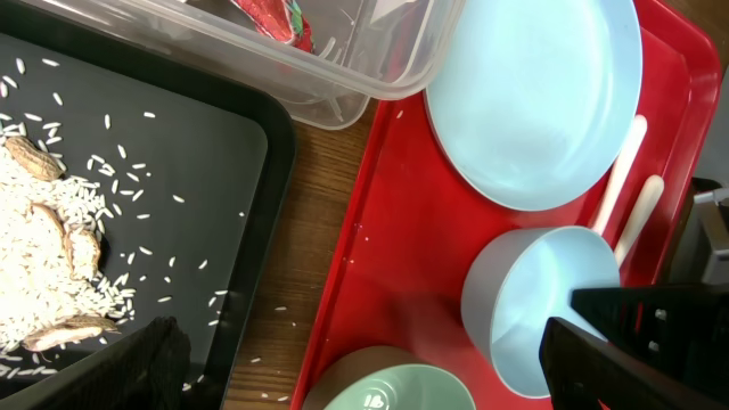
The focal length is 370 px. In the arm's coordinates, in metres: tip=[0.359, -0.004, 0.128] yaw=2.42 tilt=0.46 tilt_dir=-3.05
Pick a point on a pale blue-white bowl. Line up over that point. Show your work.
Pale blue-white bowl: at (532, 92)
Spot straight below the gripper: (288, 233)
Gap right in the image ≈ 0.177 m
Gap up in the image ≈ 0.096 m
Image right, in the arm's axes = (cos(yaw), sin(yaw)) = (cos(2.42), sin(2.42)) = (-0.751, 0.661)
Image up, in the arm's axes = (-sin(yaw), cos(yaw)) = (-0.661, -0.751)
Move = gap right × image right + gap up × image up = 0.177 × (-0.751, 0.661) + 0.096 × (-0.661, -0.751) = (-0.196, 0.045) m
Goal = tip + move = (0.359, -0.004) + (-0.196, 0.045) = (0.163, 0.041) m
Length of the move = √((-0.196)² + 0.045²) = 0.201 m
Lined up before moving (within 0.02 m)? 0.201 ≥ 0.02, so no
